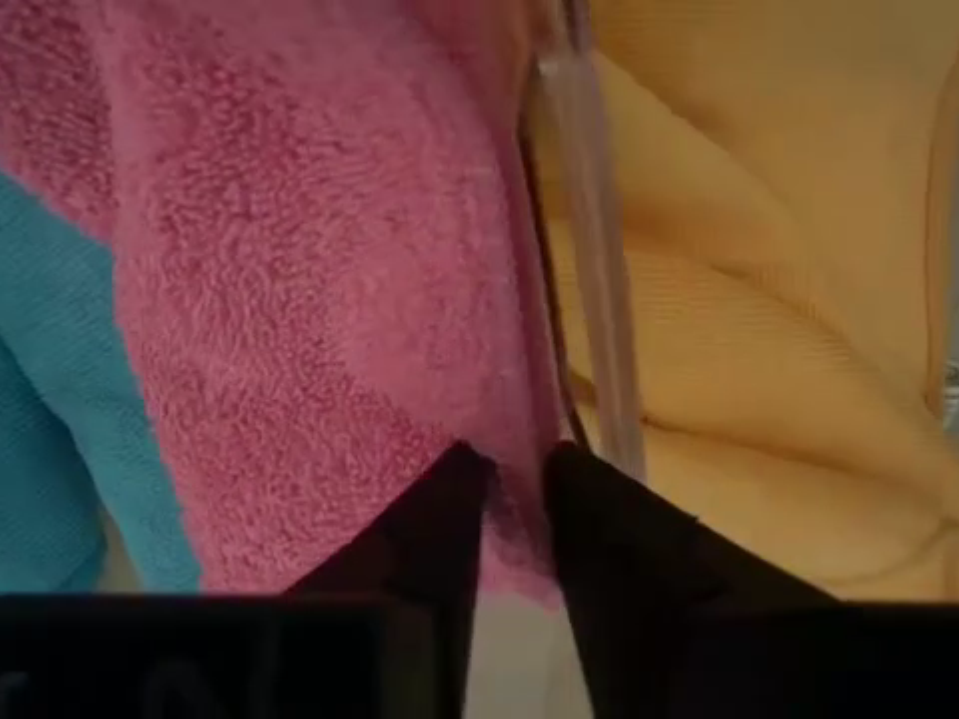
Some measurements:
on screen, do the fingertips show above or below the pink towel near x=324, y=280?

Below

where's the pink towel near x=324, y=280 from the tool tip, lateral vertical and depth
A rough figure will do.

Left 0.03 m; up 0.03 m; forward 0.01 m

